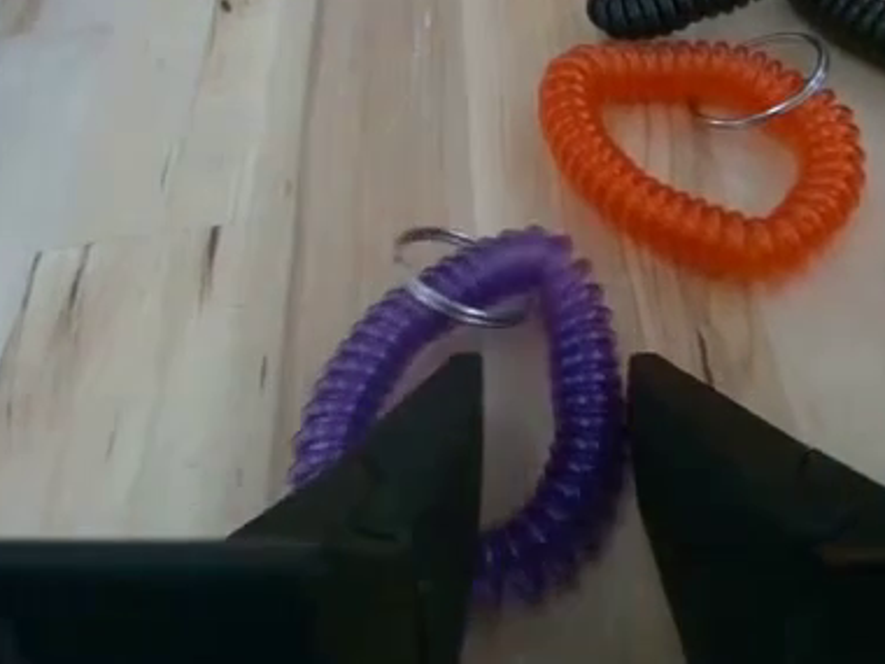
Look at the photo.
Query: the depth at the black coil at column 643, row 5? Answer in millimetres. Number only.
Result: 148
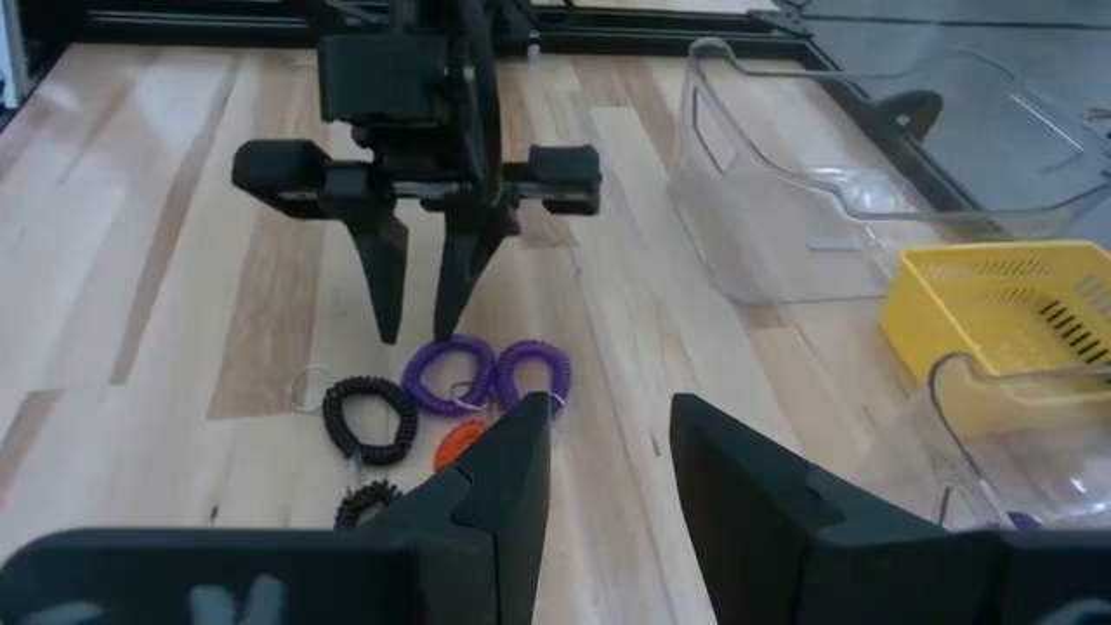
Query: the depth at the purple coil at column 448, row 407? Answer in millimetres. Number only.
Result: 293
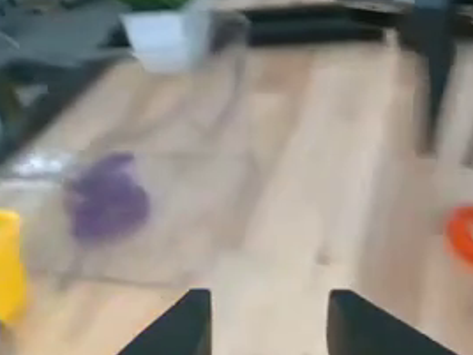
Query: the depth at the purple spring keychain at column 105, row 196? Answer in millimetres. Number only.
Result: 415
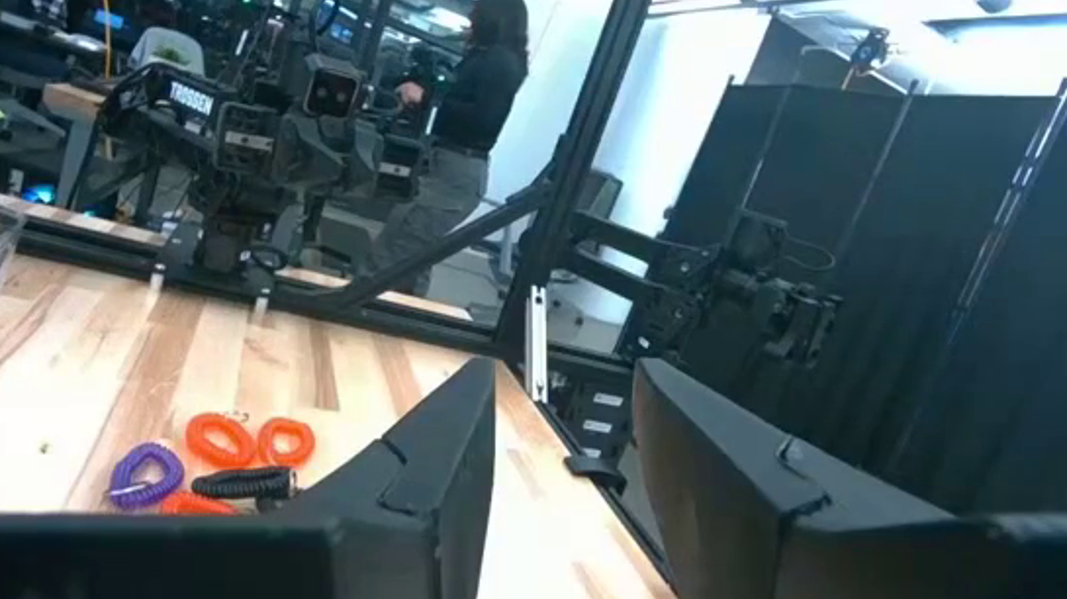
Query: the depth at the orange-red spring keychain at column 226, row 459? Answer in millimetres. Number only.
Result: 434
